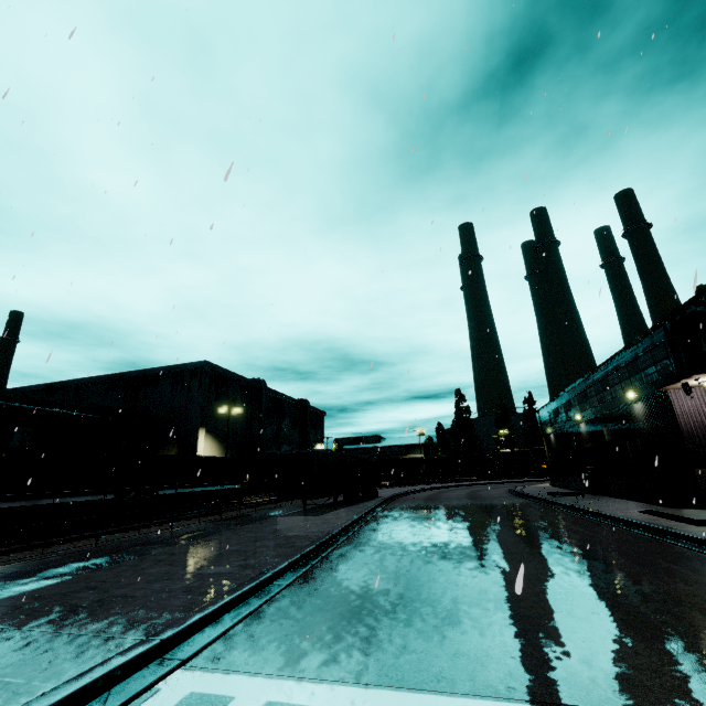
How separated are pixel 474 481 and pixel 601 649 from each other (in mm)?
60847

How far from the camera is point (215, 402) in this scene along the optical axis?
43.9 metres

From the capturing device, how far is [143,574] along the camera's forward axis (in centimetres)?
912

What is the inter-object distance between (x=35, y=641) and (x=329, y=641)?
4.51 m

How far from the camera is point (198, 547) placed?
12.4 m

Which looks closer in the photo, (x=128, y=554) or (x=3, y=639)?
(x=3, y=639)

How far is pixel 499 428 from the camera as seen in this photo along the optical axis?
7825 cm

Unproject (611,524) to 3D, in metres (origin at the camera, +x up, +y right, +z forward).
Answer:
(-6.95, 10.49, 14.31)

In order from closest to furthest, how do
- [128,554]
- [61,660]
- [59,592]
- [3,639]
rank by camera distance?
1. [61,660]
2. [3,639]
3. [59,592]
4. [128,554]

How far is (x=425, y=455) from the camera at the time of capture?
3022 inches

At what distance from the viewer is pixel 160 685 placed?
458 centimetres

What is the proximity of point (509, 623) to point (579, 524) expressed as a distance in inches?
466

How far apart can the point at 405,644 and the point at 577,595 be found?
4.04 metres

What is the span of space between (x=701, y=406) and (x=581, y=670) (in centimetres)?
1647

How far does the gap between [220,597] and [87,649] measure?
90.1 inches

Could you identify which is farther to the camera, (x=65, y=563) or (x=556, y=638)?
(x=65, y=563)

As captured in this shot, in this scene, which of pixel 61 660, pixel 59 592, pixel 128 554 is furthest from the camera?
pixel 128 554

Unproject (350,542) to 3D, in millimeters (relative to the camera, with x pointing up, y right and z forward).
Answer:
(-7244, -106, 13516)

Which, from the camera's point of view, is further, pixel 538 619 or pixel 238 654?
pixel 538 619

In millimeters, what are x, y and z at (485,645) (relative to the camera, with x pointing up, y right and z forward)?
(-4294, 1949, 5176)

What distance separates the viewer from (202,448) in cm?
3981

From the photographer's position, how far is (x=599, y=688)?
160 inches

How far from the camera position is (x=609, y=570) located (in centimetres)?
844
